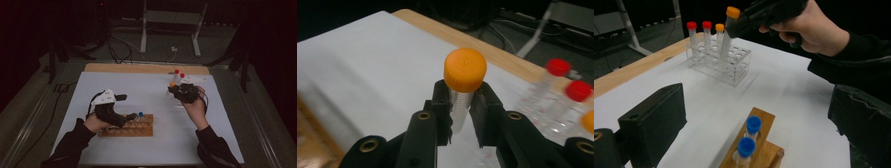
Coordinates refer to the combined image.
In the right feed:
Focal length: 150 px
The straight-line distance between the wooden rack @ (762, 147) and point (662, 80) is 31.6 cm.
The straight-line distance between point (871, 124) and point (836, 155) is 26.1 cm.
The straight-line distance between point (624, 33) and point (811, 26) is 239.3 cm.
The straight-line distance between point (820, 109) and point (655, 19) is 258.9 cm.
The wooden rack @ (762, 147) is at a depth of 18.4 cm.
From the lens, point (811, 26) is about 24.6 cm away.
